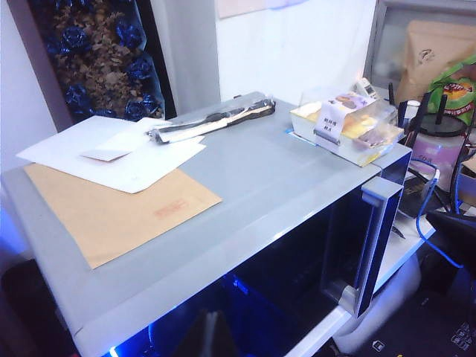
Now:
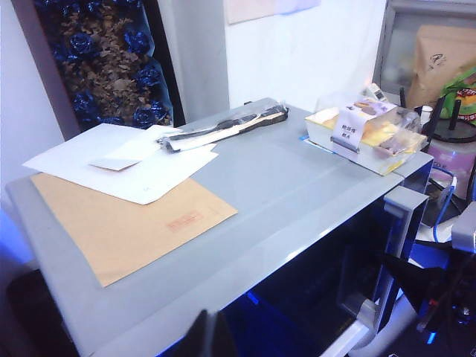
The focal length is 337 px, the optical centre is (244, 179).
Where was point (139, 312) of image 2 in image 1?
[126, 291]
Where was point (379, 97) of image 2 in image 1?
[369, 92]
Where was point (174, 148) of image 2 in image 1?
[163, 140]
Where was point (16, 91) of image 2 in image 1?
[10, 84]
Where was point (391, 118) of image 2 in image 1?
[370, 112]
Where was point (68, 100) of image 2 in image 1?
[61, 92]
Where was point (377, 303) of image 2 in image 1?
[358, 289]
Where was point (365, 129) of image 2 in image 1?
[345, 122]
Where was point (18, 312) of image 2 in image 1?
[14, 300]
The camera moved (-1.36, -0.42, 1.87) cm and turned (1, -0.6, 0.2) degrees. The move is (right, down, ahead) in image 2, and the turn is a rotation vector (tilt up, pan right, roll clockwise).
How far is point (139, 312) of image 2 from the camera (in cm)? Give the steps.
In image 1: (126, 291)
Lens distortion: small
Corrected for the turn = (126, 291) rotated by (-1, 0.6, -0.2) degrees = (130, 298)
Shift in y = 298 - 312 = -14 px
Pixels from centre = 298 - 179 = 119 px
Depth = (focal length * move down - pixels from centre * move ahead) / shift = (337 * (-0.42) - 119 * 1.87) / (-14) = (-141.54 - 222.53) / (-14) = -364.07 / (-14) = 26.0 cm
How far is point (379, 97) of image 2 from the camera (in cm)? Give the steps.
In image 1: (369, 92)
Lens distortion: small
Corrected for the turn = (369, 92) rotated by (-1, 0.6, -0.2) degrees = (372, 97)
Shift in x = 372 - 379 = -7 px, too small to triangulate
Depth ≈ 108.9 cm
